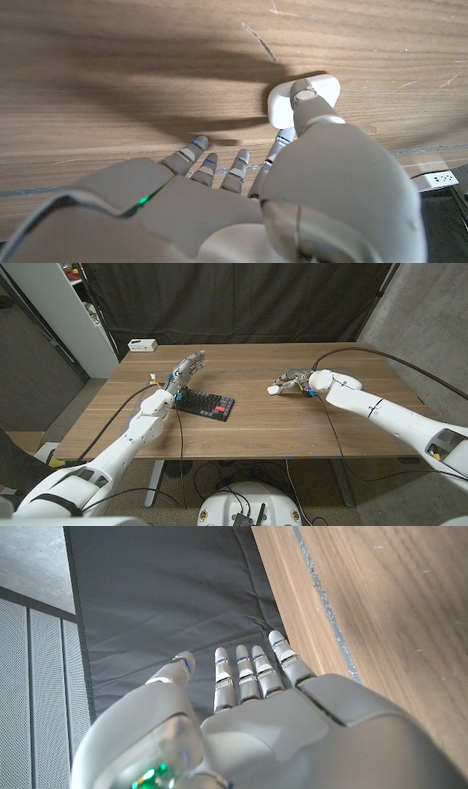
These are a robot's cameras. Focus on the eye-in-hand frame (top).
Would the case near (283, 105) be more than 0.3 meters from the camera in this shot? No.
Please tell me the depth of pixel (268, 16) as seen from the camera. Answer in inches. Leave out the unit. 4.5
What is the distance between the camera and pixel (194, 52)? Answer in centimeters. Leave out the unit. 12.4
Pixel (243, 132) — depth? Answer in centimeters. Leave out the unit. 20.5
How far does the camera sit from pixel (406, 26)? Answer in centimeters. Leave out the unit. 13.2
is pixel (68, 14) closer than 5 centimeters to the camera No.
